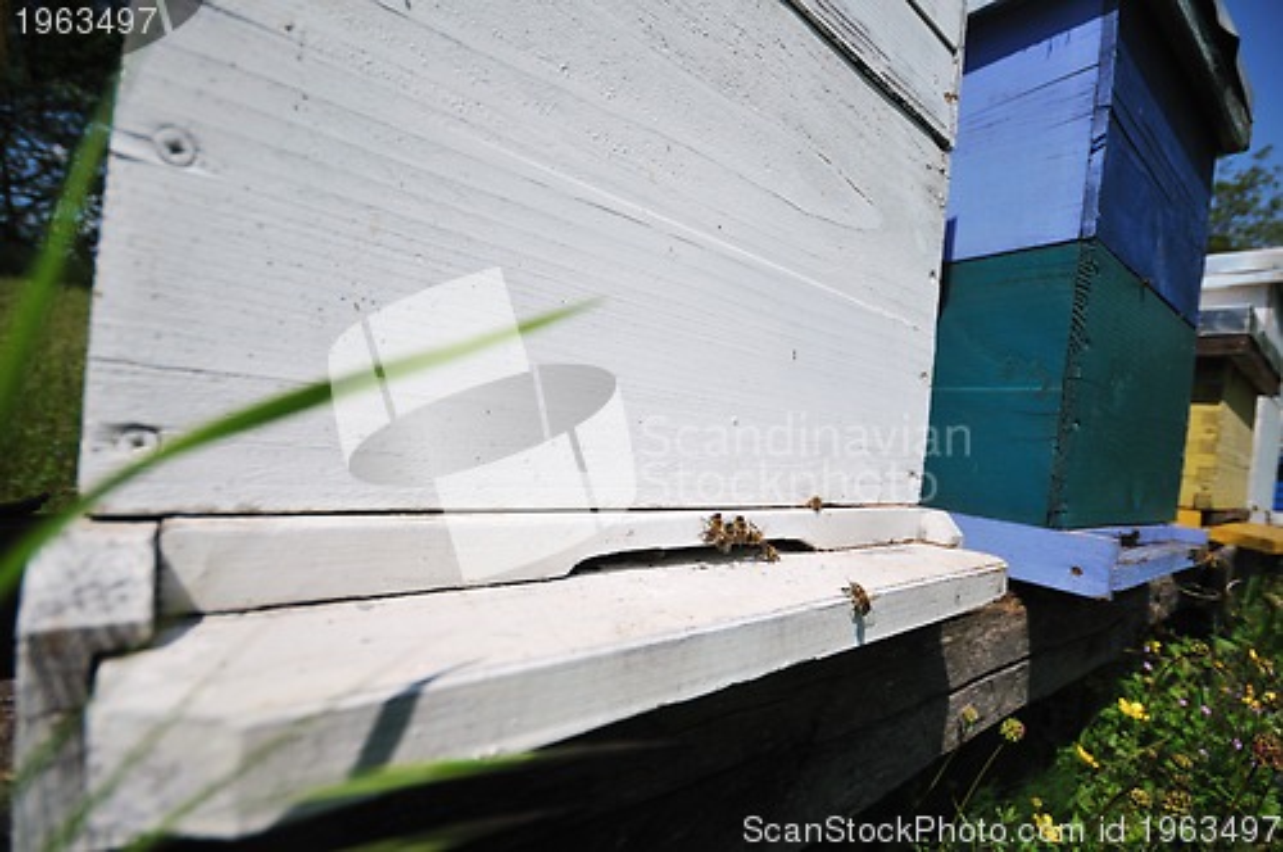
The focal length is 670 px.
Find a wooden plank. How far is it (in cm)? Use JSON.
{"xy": [473, 668], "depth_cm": 24.0}
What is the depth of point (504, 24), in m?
0.316
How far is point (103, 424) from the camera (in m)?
0.243
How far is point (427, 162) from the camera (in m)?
0.301
